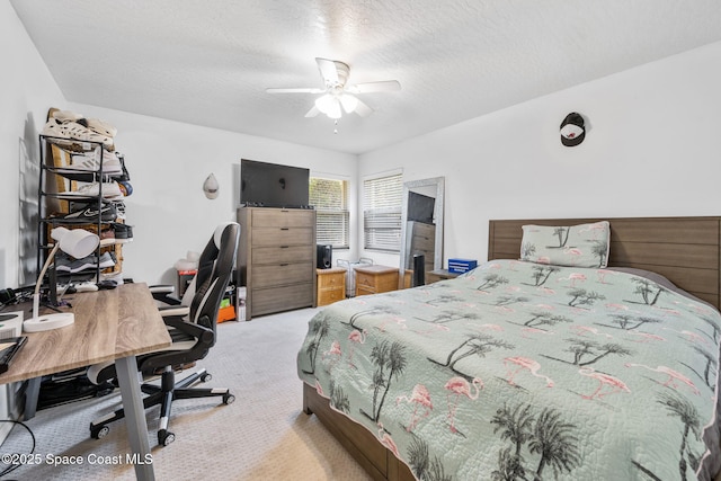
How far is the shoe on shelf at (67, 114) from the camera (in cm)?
213.1
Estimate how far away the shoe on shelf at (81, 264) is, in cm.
203.1
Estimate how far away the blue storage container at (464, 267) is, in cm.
354.5
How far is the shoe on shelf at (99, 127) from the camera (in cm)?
226.7
